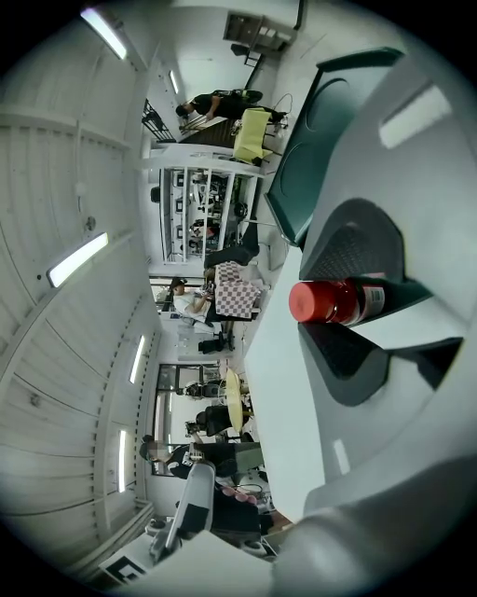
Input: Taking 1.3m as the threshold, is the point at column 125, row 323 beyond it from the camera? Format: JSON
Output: {"value": true}
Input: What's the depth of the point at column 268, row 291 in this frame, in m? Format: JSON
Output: {"value_m": 2.17}
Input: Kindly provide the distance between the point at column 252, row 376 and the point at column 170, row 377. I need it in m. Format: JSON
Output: {"value_m": 5.18}
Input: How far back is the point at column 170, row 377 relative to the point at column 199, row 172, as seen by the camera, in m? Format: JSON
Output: {"value_m": 2.11}
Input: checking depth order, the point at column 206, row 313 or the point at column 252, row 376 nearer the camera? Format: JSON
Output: {"value": "point at column 252, row 376"}
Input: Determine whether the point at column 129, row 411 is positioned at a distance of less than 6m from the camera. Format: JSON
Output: {"value": true}
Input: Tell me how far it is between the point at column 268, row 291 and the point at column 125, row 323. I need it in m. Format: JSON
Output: {"value_m": 3.44}
